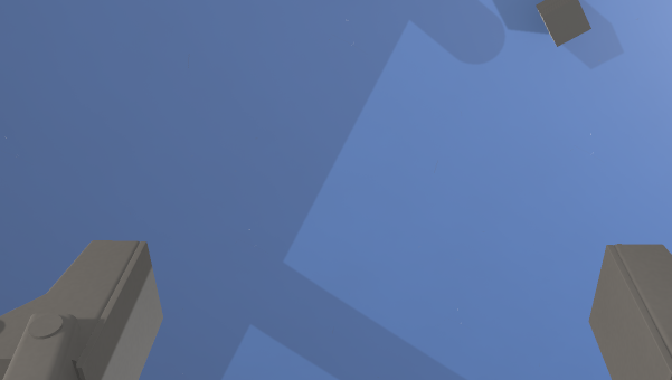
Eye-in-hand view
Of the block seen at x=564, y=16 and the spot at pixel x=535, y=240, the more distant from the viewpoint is the spot at pixel x=535, y=240.
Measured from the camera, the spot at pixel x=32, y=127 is 506 mm away.
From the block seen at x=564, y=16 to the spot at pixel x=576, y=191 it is 154 mm.
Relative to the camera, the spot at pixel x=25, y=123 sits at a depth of 505 mm.
